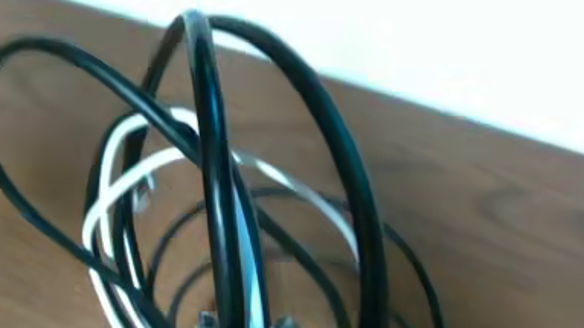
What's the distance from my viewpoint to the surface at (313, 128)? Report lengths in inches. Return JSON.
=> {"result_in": 18.5}
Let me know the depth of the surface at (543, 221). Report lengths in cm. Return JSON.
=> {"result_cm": 46.4}
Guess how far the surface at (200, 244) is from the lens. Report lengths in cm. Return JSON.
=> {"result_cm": 39.1}
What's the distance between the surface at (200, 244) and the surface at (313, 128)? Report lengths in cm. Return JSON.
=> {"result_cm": 15.6}
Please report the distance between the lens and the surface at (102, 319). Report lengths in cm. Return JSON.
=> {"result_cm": 34.7}
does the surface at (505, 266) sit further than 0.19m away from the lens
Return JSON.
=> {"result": true}
